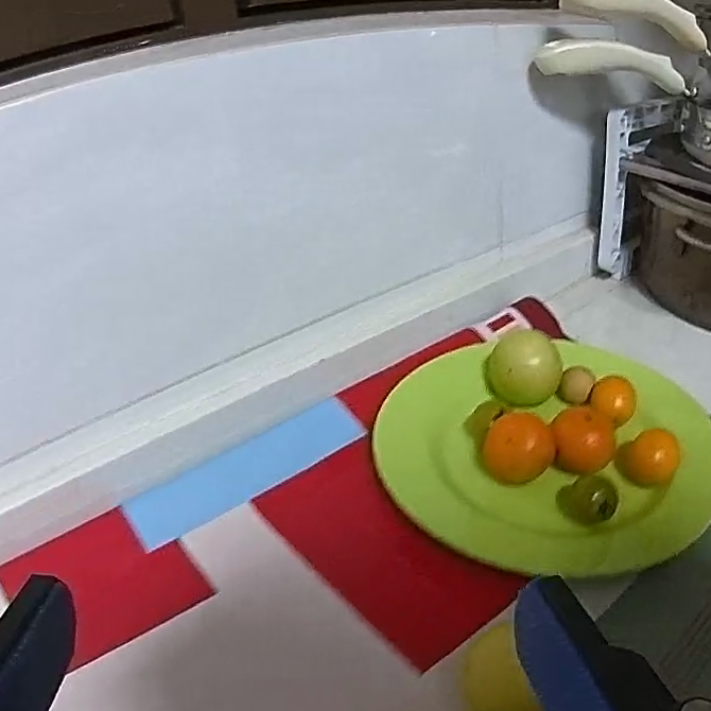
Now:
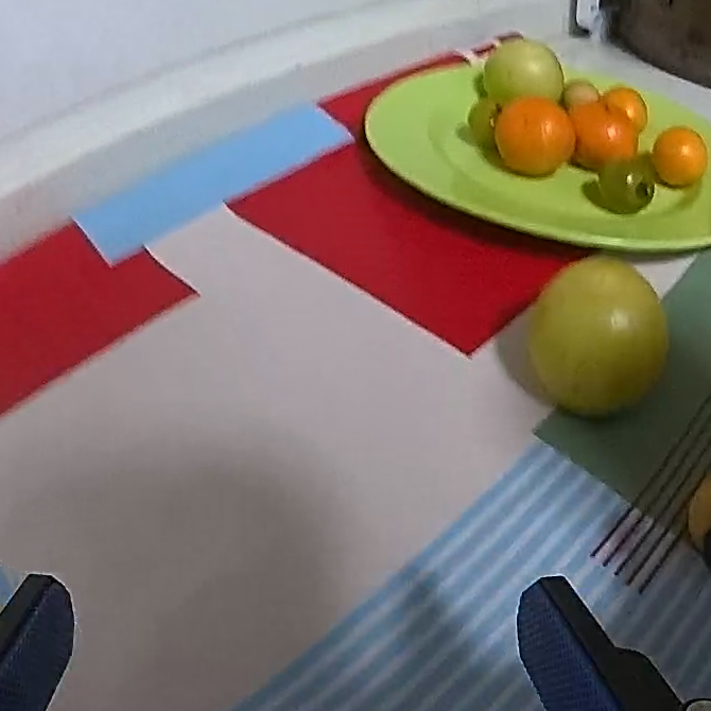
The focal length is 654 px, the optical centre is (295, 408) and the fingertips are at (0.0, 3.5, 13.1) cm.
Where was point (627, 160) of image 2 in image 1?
[601, 467]
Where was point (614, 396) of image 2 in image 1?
out of view
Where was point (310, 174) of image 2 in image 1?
[323, 474]
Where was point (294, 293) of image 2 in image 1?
[291, 598]
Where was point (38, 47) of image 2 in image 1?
[95, 356]
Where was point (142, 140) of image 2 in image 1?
[184, 436]
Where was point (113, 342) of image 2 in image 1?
[146, 626]
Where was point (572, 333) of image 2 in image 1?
[505, 660]
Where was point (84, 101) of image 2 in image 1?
[134, 400]
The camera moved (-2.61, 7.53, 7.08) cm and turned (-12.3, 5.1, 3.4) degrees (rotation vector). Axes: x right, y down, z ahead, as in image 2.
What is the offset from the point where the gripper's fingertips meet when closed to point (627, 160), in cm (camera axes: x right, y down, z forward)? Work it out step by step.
Match in image 1: (601, 467)
Lens distortion: too large to triangulate
Depth ≈ 26.5 cm
Right of the camera ≈ 15.7 cm
Down from the camera ≈ -11.7 cm
From the fingertips = (right, down, depth) − fingertips = (15.7, -11.7, 26.5) − (0.0, 3.5, 13.1) = (15.7, -15.2, 13.4) cm
Between the fingers? no
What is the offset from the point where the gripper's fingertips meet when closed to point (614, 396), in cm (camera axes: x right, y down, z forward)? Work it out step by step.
Match in image 1: out of view, so can't triangulate
Depth ≈ 18.6 cm
Right of the camera ≈ 9.9 cm
Down from the camera ≈ -0.4 cm
From the fingertips = (right, down, depth) − fingertips = (9.9, -0.4, 18.6) − (0.0, 3.5, 13.1) = (9.9, -3.9, 5.5) cm
Between the fingers? no
